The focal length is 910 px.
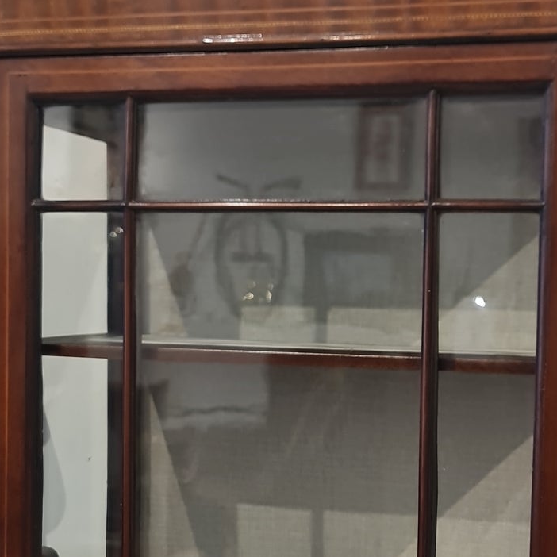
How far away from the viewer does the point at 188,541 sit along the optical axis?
720 millimetres

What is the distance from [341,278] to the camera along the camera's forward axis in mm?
679

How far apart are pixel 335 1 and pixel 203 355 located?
0.93 feet

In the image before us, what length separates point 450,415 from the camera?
0.64 meters

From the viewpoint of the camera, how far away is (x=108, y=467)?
726mm

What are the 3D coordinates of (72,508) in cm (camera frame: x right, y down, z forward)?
(-16, 18, 74)

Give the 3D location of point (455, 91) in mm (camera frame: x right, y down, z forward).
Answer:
(123, -129, 631)

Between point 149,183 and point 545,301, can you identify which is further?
point 149,183

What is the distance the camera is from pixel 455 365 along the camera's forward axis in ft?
2.11

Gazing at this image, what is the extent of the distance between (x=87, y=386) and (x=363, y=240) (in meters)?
0.25

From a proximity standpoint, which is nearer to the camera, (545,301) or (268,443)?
(545,301)

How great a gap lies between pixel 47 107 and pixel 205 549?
0.36 m

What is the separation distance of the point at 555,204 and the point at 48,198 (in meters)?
0.38

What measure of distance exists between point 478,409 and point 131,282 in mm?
281

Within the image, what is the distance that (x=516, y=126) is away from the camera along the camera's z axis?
62 cm

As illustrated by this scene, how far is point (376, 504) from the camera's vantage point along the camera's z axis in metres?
0.67

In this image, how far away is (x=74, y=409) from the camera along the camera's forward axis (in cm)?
74

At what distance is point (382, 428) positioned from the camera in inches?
26.4

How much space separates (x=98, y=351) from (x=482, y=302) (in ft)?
0.99

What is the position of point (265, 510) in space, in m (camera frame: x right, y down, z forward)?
(-0.01, 0.18, 0.71)
